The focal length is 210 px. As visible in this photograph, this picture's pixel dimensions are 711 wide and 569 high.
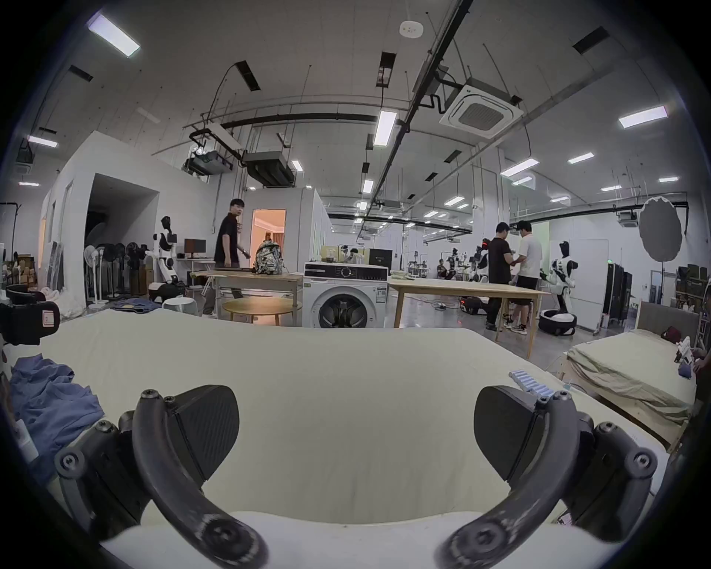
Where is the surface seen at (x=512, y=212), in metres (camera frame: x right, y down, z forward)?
(6.630, -3.061, 6.950)

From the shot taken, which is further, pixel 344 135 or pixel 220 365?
pixel 344 135

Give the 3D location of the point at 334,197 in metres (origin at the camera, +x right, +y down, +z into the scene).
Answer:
(-0.868, -3.719, 8.464)

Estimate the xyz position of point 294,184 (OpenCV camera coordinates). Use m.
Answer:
(-2.004, -3.297, 6.278)

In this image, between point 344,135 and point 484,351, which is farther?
point 344,135

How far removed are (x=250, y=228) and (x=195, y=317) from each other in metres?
6.153

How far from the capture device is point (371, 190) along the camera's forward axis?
785.7 cm

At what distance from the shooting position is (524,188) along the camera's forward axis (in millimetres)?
6295

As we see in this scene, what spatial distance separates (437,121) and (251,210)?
635.7 centimetres

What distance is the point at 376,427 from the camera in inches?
13.93

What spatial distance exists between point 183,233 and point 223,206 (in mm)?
1506

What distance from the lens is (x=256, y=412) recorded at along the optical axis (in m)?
0.355

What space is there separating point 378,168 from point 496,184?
4851 mm

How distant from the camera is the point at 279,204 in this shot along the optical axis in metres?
6.092

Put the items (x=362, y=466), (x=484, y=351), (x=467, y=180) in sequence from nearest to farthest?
(x=362, y=466) → (x=484, y=351) → (x=467, y=180)

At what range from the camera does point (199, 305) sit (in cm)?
313.6

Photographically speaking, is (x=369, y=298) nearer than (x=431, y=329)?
No

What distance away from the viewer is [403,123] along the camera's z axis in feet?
10.620

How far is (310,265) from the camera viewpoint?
1.429m

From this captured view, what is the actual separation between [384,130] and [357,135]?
3374mm

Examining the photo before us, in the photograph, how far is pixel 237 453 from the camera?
0.239 meters

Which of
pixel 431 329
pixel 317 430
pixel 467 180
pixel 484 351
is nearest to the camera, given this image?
pixel 317 430

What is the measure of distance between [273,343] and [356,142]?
775.4cm
